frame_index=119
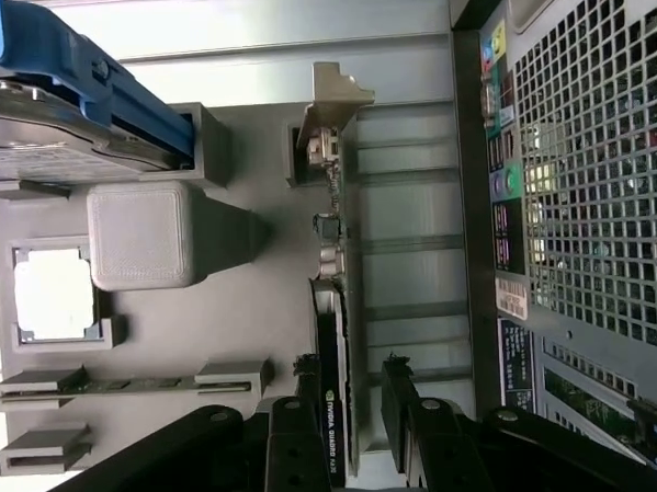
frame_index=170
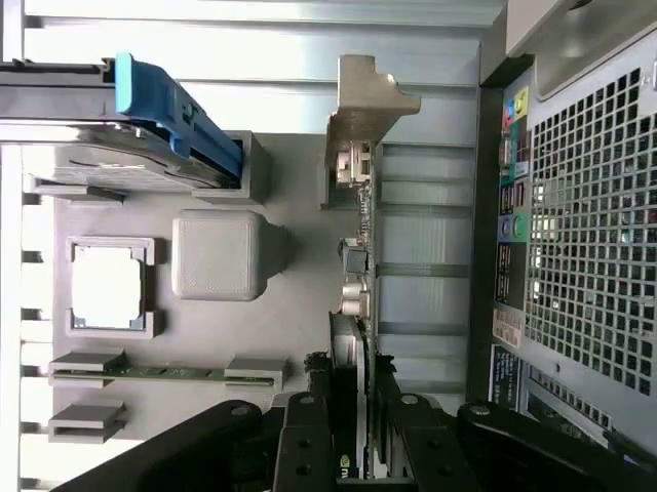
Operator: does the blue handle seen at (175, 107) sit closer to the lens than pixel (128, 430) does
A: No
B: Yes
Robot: B
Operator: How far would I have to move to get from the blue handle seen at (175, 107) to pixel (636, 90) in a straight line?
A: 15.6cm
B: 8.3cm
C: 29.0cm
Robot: A
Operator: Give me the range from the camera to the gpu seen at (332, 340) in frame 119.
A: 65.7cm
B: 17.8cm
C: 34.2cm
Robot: B
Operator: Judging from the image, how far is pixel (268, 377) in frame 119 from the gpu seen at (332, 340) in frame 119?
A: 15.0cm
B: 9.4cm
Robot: B
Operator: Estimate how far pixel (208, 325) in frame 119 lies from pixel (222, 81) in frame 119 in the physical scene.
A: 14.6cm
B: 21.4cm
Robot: A
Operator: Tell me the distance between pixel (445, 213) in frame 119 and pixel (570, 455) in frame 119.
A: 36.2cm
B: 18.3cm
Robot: B
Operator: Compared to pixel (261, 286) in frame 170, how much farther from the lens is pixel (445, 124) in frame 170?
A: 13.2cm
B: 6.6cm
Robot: A
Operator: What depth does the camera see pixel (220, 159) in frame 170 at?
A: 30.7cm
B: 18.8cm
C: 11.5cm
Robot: B
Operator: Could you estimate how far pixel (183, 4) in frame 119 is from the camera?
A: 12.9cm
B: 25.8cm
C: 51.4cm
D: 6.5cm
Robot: B
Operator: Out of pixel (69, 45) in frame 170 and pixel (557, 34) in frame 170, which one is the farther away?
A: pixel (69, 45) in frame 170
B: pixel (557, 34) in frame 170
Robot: A
